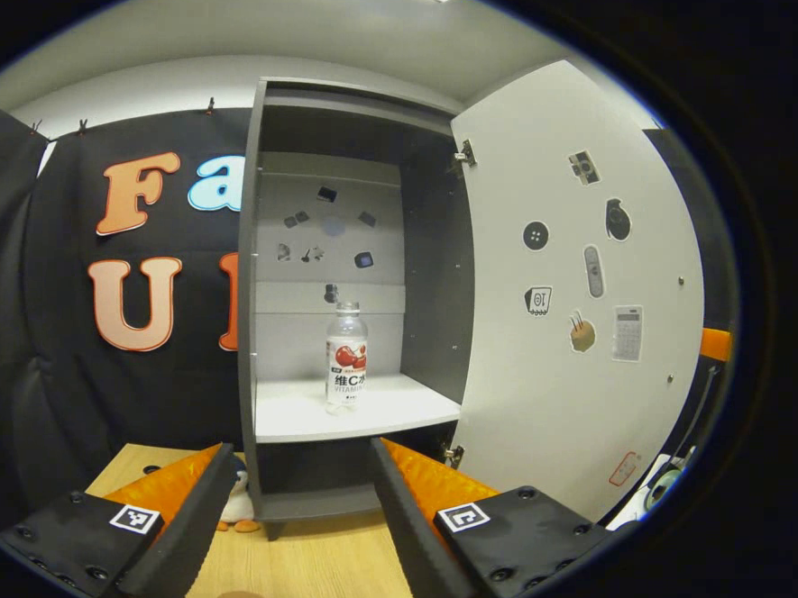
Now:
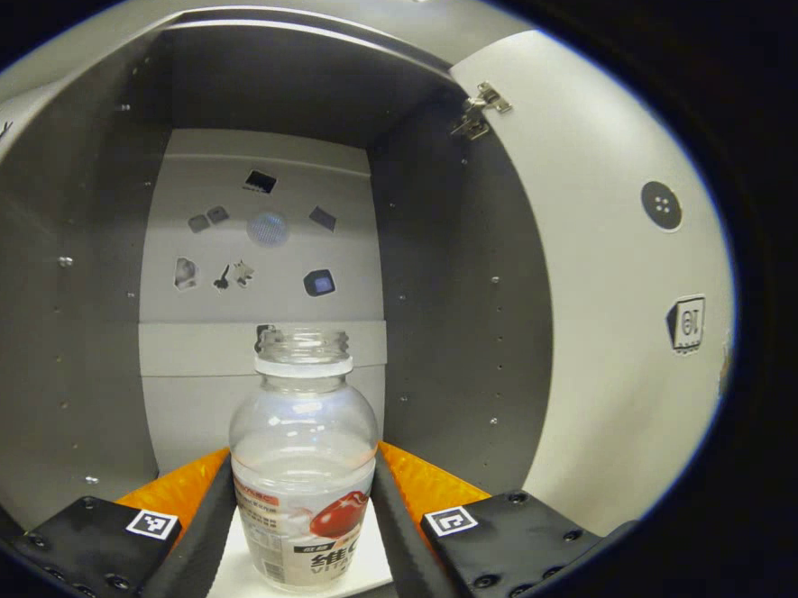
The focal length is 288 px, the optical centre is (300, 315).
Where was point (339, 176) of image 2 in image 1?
[379, 188]
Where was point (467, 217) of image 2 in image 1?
[447, 230]
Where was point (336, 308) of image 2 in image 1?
[374, 276]
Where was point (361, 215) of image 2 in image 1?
[392, 216]
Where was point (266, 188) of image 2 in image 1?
[330, 199]
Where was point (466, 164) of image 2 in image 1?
[452, 194]
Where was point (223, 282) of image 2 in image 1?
[306, 258]
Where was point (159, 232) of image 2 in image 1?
[266, 227]
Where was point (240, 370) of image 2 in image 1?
[314, 310]
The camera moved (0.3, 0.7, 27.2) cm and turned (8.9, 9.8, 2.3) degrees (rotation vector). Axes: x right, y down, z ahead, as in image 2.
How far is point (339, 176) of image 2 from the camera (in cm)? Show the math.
Same point in image 1: (379, 188)
Lens distortion: too large to triangulate
Estimated depth ≈ 44.4 cm
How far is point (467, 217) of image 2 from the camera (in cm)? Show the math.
Same point in image 1: (447, 230)
Lens distortion: too large to triangulate
Estimated depth ≈ 25.6 cm
